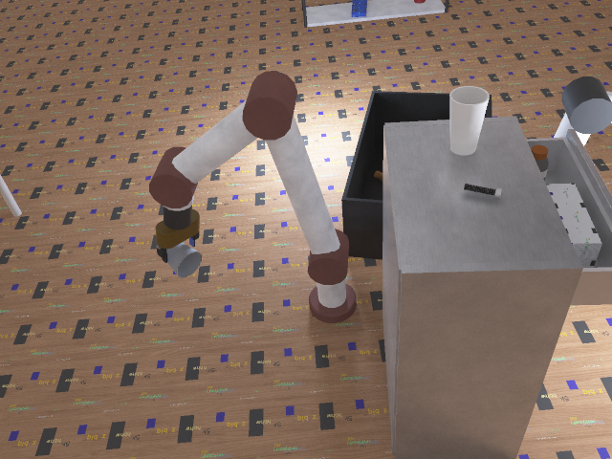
### Report the depth value at the bolt near <484, 190>.
0.93 metres

### Give the depth of the cup near <187, 263> relative to the camera.
1.50 metres

### The point at <331, 236> farther than the point at <553, 191> by?
0.34 metres

### farther from camera: the point at <290, 424> than the point at <540, 232>? (yes/no)
yes

### What's the distance to the point at <316, 295> from the camera position?
1.54 metres

### I want to know how far the point at <351, 221> is from the camera.
1.59 metres

### At what distance from the camera does the point at <462, 353> appear?
0.95 metres

### What's the as-the-crow-flies distance from the bolt near <484, 190> to the point at <316, 295>?
0.71 metres

